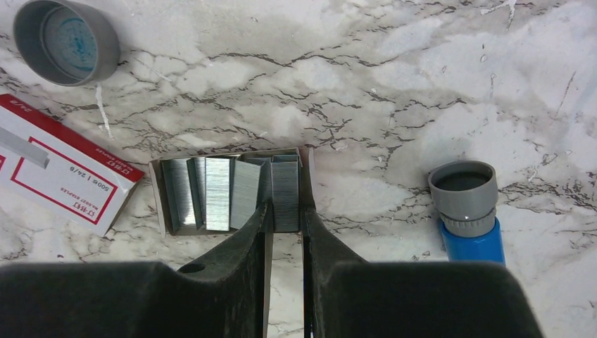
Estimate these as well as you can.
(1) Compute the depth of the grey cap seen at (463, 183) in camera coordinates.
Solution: around 0.145 meters
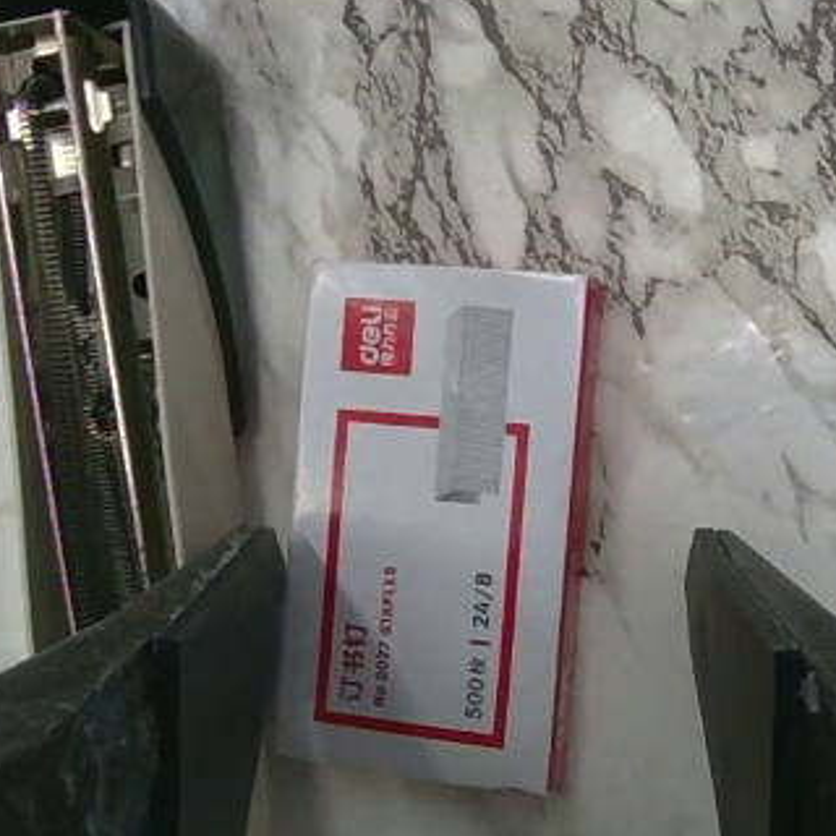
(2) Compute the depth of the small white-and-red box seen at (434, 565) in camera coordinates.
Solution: around 0.155 meters
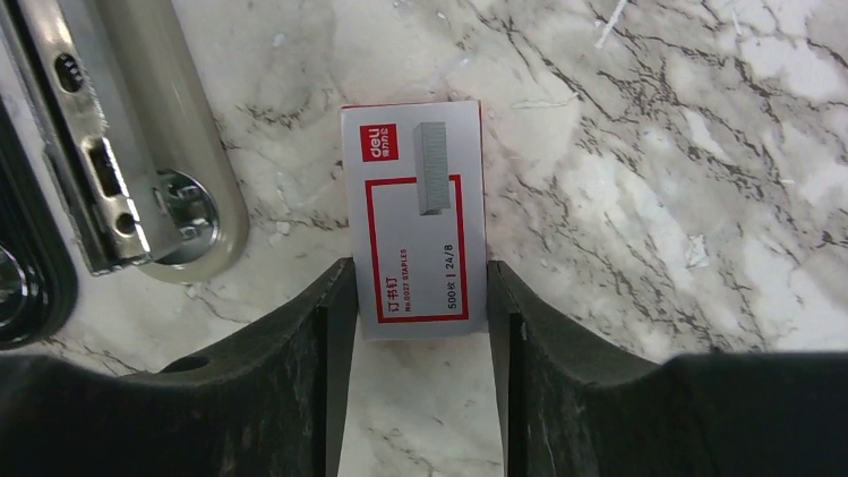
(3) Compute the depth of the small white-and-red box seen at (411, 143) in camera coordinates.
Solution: around 0.139 meters
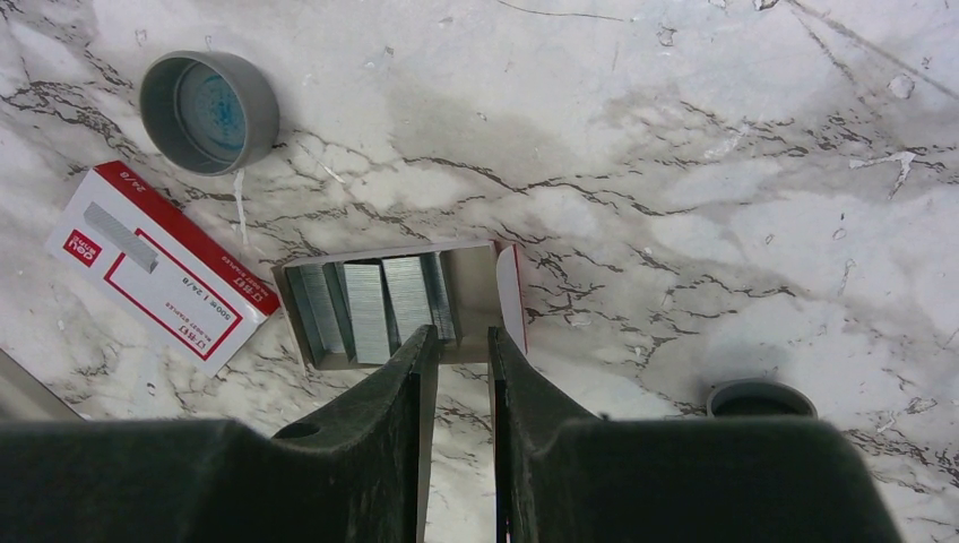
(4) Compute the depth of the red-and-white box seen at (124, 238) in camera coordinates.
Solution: around 0.156 meters
